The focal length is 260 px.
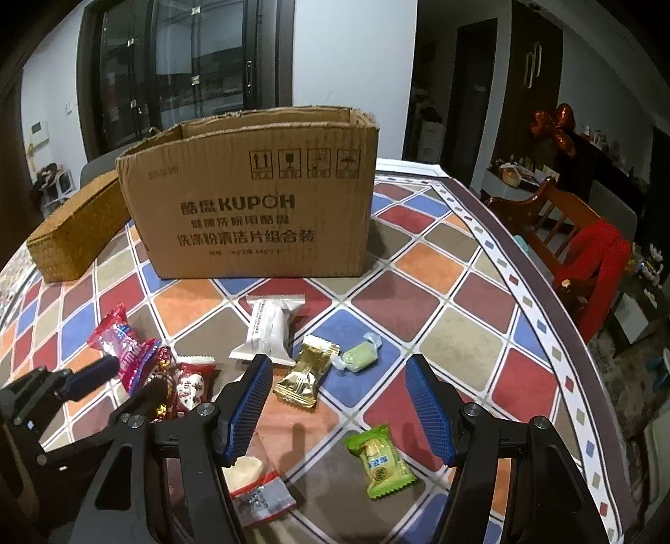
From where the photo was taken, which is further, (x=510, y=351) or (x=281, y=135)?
(x=510, y=351)

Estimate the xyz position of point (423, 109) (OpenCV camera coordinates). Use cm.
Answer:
(115.3, -241.9, 274.8)

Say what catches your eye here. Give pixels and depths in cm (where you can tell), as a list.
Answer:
- wicker basket (76, 234)
- pale green wrapped candy (358, 356): 18.7 cm
- green packet (379, 460): 12.8 cm
- white packet (270, 331): 18.2 cm
- clear packet (256, 481)
- gold packet (302, 377): 17.2 cm

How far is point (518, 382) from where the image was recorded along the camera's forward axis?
17.6cm

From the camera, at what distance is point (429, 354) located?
0.657 feet

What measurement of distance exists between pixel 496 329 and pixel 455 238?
0.16 meters

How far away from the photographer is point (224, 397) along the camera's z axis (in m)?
0.08

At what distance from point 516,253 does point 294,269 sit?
12.33 inches

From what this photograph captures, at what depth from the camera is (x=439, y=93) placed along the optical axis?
254.9cm

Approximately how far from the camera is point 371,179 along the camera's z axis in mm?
186

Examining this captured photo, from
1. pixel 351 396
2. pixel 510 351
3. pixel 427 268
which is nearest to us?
pixel 351 396

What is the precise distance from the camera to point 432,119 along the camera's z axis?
2.73m

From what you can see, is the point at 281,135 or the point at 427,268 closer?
the point at 281,135

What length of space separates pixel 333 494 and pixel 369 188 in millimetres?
219

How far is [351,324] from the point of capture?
0.724ft

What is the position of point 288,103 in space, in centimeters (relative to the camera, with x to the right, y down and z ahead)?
(-25.6, -93.8, 104.8)

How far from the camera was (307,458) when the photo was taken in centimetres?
14.0

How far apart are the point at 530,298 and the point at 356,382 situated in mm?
236
